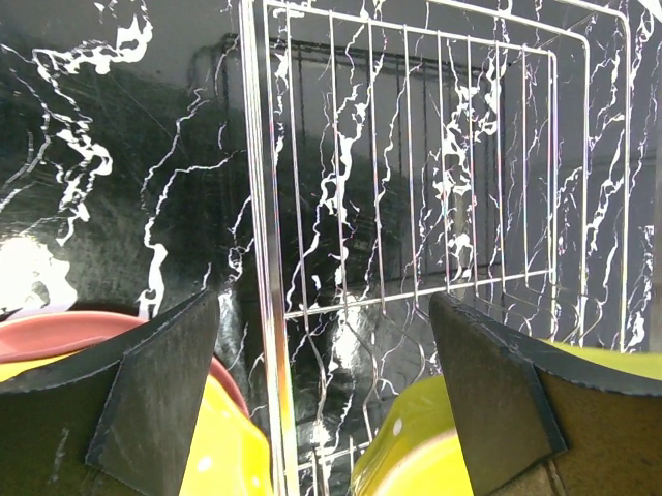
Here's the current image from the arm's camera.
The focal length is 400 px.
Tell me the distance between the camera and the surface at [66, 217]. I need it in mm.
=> About 225 millimeters
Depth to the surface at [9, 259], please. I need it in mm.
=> About 215 millimeters
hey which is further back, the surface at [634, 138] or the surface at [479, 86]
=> The surface at [634, 138]
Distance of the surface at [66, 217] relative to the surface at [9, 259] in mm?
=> About 35 millimeters
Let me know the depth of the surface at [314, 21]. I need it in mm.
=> About 280 millimeters
